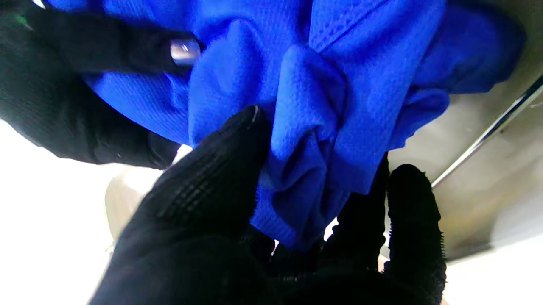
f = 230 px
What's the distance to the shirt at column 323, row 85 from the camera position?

The shirt at column 323, row 85 has a depth from the camera of 8.5 cm.

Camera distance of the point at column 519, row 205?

The depth of the point at column 519, row 205 is 13.8 cm.

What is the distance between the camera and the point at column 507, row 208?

In camera coordinates, the point at column 507, row 208 has a depth of 14.6 cm.

